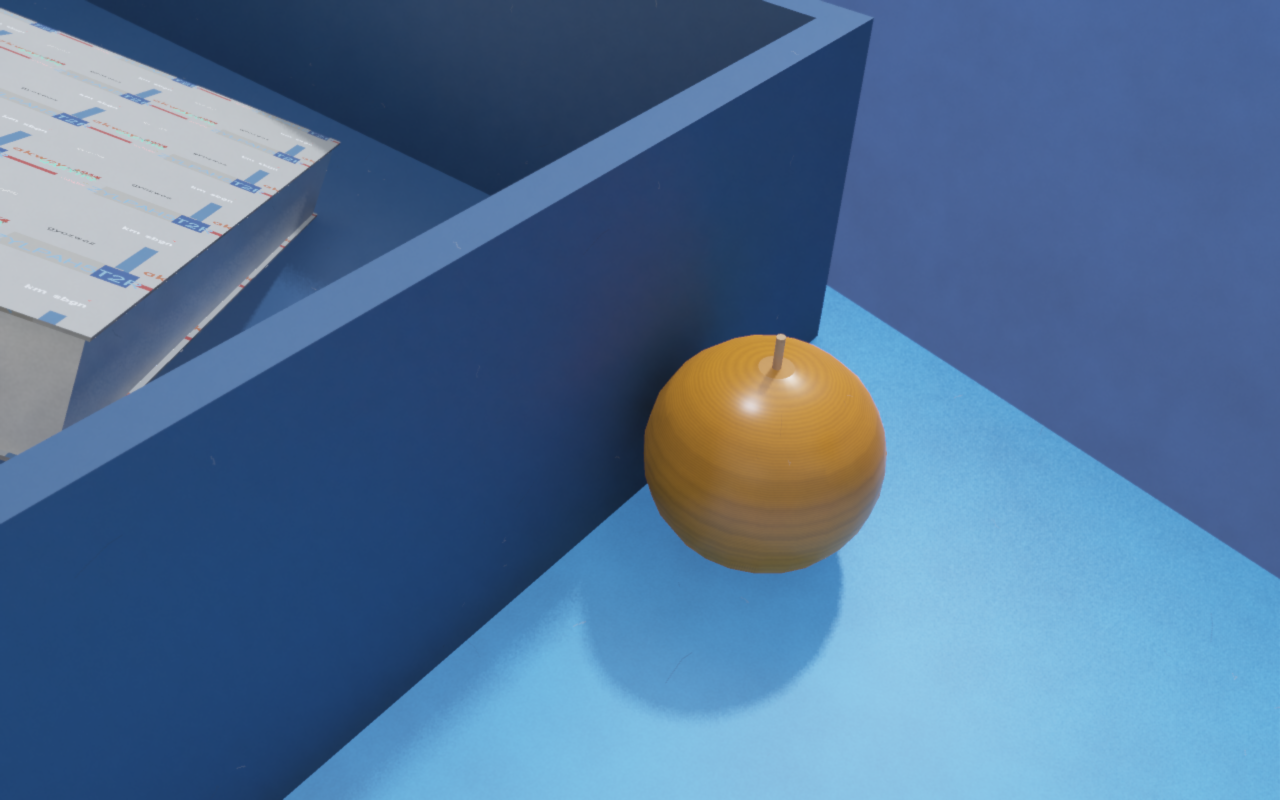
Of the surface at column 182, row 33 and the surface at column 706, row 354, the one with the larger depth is the surface at column 182, row 33.
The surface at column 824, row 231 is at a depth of 38 centimeters.
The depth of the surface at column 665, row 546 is 34 centimeters.
